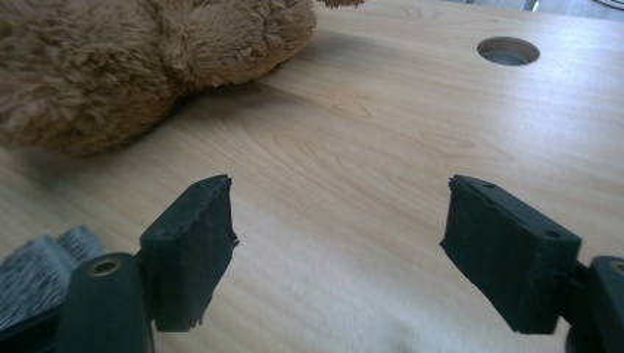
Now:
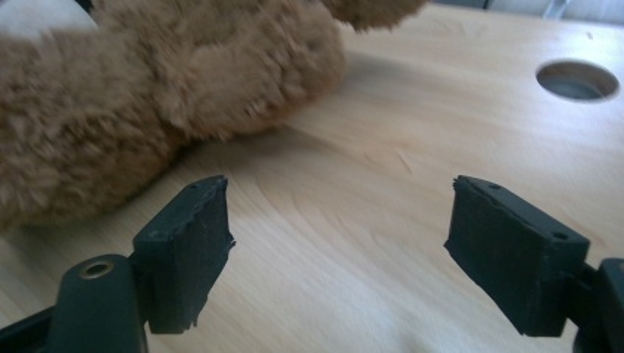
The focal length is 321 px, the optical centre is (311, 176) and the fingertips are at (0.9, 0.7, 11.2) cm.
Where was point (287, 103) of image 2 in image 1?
[269, 52]
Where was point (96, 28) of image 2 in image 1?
out of view
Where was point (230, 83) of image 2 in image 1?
[222, 33]
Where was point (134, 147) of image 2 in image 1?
[142, 86]
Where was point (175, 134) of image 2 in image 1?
[175, 81]
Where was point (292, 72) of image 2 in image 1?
[271, 27]
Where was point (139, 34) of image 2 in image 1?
out of view
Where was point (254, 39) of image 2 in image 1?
out of view
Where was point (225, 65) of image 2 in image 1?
[218, 18]
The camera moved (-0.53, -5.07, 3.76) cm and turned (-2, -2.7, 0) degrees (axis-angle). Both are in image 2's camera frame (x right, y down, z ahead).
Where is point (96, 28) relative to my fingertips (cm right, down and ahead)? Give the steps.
In image 1: out of view, so can't triangulate
Estimated depth: about 20.4 cm
Right of the camera: about -13.8 cm
Down from the camera: about -9.5 cm
From the fingertips = (right, down, depth) - fingertips = (-13.8, -9.5, 20.4) - (0.9, 0.7, 11.2) = (-14.7, -10.2, 9.2) cm
Between the fingers? no
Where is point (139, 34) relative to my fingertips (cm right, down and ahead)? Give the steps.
In image 1: out of view, so can't triangulate
Estimated depth: about 20.5 cm
Right of the camera = (x - centre x) * depth / focal length = (139 - 311) * 20.5 / 321 = -11.0 cm
Down from the camera = (y - centre y) * depth / focal length = (34 - 176) * 20.5 / 321 = -9.1 cm
From the fingertips = (right, down, depth) - fingertips = (-11.0, -9.1, 20.5) - (0.9, 0.7, 11.2) = (-11.9, -9.8, 9.3) cm
Between the fingers? no
